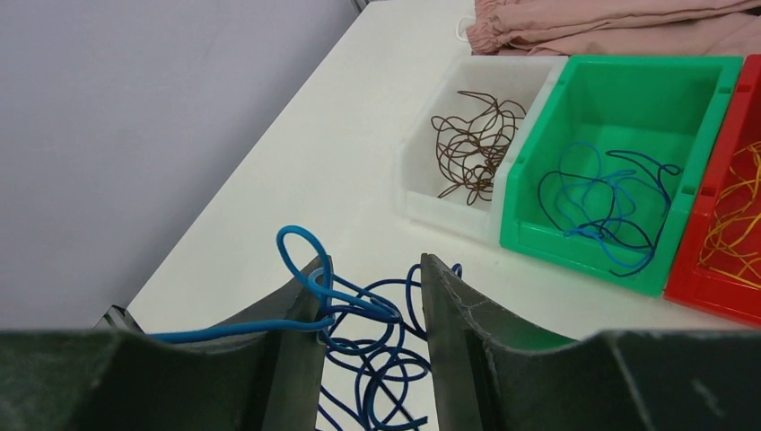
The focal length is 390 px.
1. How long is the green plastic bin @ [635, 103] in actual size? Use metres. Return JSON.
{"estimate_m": 0.182}
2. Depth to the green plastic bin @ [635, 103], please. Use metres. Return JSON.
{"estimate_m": 0.346}
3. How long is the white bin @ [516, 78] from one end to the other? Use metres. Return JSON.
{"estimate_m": 0.185}
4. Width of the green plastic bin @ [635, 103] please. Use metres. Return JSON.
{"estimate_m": 0.121}
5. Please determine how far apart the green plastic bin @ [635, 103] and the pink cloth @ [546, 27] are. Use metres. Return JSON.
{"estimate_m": 0.127}
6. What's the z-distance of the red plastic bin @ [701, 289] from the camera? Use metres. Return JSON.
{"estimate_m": 0.248}
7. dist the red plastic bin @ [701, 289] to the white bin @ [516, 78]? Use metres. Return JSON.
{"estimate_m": 0.249}
